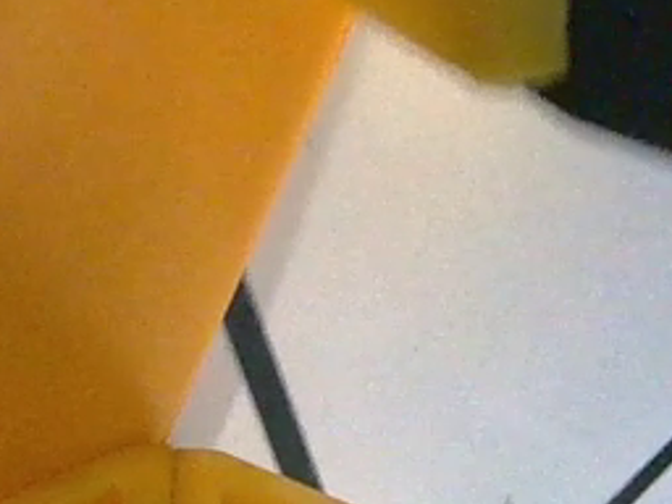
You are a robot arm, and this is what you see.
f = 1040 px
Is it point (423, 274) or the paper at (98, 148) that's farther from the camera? I think point (423, 274).
